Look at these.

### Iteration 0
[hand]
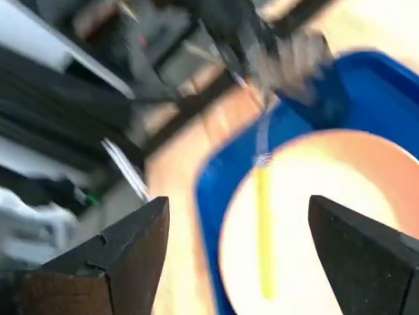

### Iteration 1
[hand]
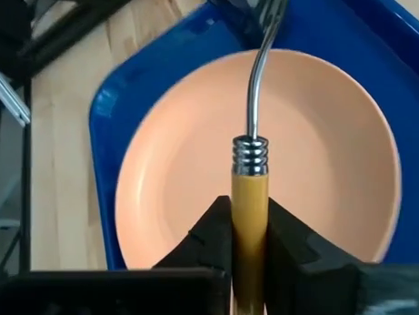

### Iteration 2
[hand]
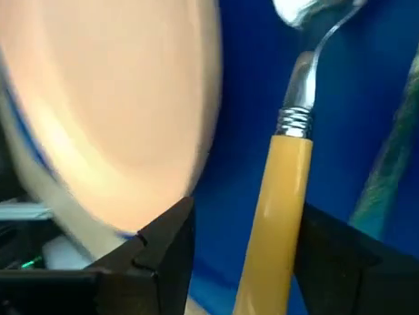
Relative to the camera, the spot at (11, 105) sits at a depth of 14 inches.
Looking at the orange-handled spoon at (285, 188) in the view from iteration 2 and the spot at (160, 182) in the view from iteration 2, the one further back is the spot at (160, 182) in the view from iteration 2.
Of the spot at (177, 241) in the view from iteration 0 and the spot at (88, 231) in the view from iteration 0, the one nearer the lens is the spot at (177, 241) in the view from iteration 0.
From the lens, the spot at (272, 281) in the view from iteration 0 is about 14 inches away.
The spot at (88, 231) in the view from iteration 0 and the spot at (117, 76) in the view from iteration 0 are 122 inches apart.
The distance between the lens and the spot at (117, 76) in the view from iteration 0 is 139 inches.
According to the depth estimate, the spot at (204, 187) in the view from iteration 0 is 20 inches from the camera.
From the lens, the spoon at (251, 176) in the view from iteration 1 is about 3 inches away.
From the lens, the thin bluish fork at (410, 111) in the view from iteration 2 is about 4 inches away.
